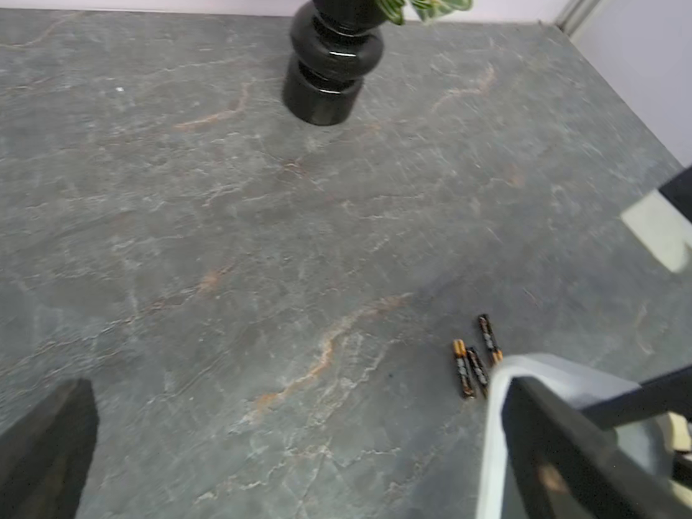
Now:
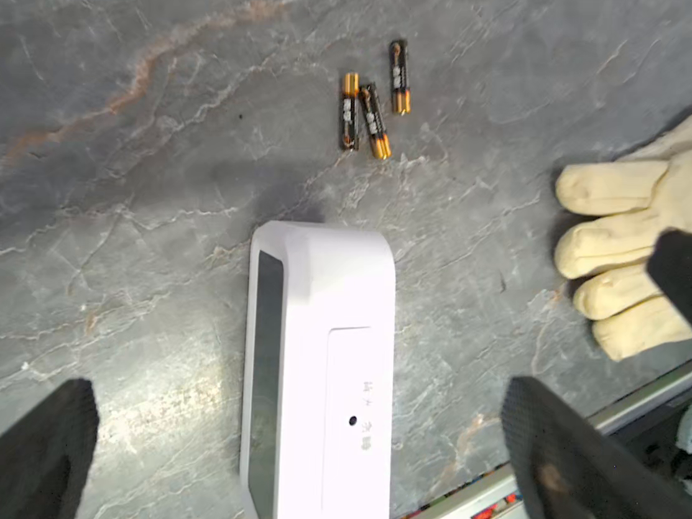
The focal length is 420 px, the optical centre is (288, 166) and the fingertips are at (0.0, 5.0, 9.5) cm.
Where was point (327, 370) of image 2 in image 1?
out of view
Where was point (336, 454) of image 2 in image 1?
out of view
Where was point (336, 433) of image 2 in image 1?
out of view
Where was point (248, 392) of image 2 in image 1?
out of view
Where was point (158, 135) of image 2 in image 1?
[341, 392]
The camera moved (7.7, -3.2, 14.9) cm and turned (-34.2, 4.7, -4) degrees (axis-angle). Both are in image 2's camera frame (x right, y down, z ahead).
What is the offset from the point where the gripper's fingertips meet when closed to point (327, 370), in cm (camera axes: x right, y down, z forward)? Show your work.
In image 1: out of view, so can't triangulate
Depth by eye: about 16.3 cm
Right of the camera: about 1.5 cm
Down from the camera: about 7.4 cm
From the fingertips = (right, down, depth) - fingertips = (1.5, 7.4, 16.3) - (0.0, 5.0, 9.5) = (1.5, 2.4, 6.8) cm
Between the fingers? no
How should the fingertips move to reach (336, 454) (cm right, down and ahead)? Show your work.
In image 1: out of view, so can't triangulate
Depth by eye: about 16.4 cm
Right of the camera: about 1.9 cm
Down from the camera: about 10.5 cm
From the fingertips = (right, down, depth) - fingertips = (1.9, 10.5, 16.4) - (0.0, 5.0, 9.5) = (1.9, 5.5, 6.9) cm
Between the fingers? no
